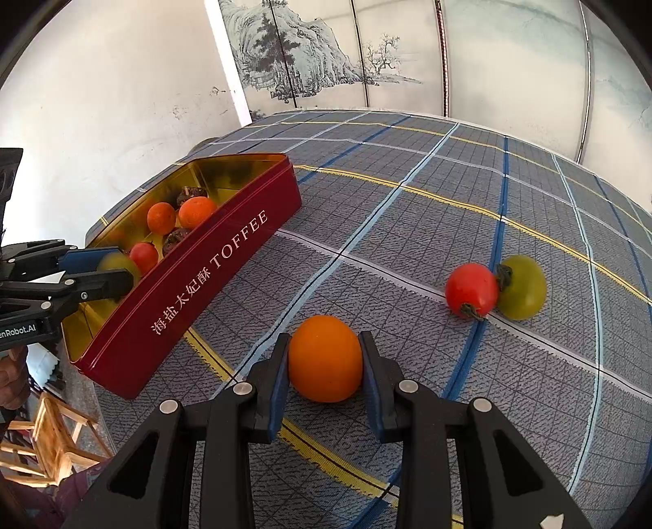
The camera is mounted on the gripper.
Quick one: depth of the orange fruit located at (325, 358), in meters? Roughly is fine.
Its depth is about 0.09 m.
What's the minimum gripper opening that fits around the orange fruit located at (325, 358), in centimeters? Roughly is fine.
Close to 3 cm.
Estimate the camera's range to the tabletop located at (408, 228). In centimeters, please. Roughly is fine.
That's 18 cm.
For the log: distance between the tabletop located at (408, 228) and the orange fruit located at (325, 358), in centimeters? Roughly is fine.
roughly 13 cm
